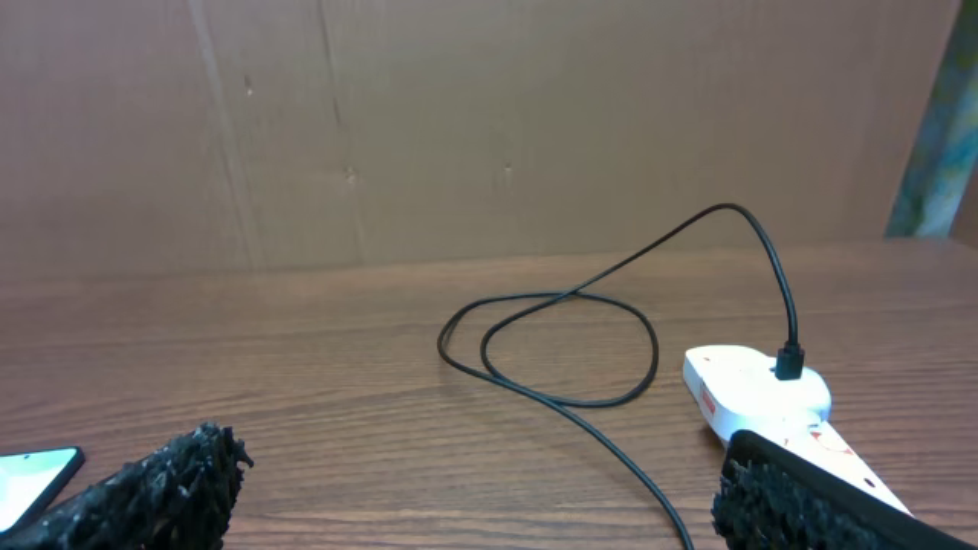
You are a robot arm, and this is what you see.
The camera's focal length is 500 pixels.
What's the camera depth reading for the phone? In millimeters, please.
Roughly 341 millimeters from the viewpoint.
what correction lines the end effector up with the phone? horizontal and vertical
In millimeters, please.
Translate 312 millimeters left and 197 millimeters down.
